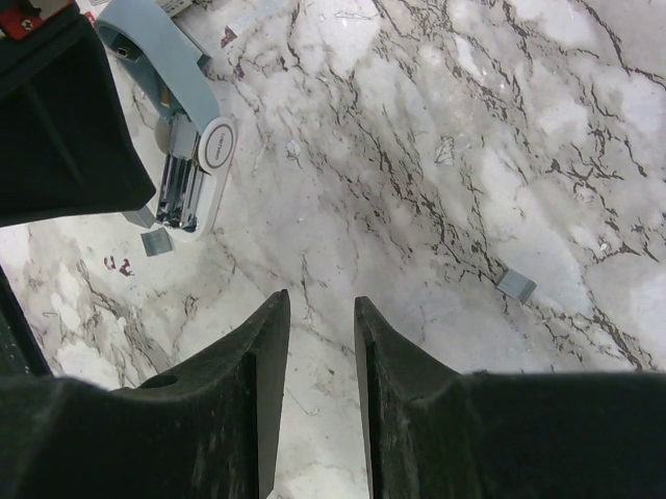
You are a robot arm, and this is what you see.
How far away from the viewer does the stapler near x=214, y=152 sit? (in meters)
0.188 m
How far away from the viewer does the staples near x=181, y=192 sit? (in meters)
0.193 m
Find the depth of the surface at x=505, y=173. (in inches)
6.5 in
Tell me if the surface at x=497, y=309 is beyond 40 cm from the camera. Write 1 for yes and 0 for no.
0
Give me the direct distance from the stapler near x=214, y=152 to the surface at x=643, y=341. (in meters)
0.198 m
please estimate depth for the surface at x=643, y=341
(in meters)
0.160 m
